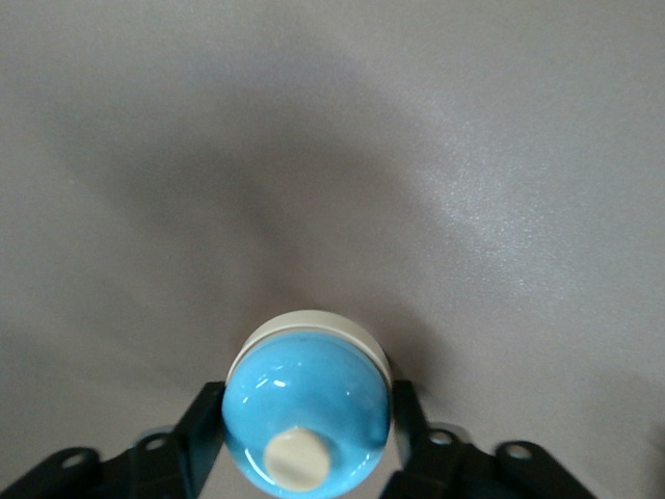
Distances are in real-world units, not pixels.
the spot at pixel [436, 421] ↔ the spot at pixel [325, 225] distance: 86 millimeters
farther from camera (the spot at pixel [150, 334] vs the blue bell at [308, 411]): The spot at pixel [150, 334]
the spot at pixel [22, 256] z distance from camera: 152 millimeters
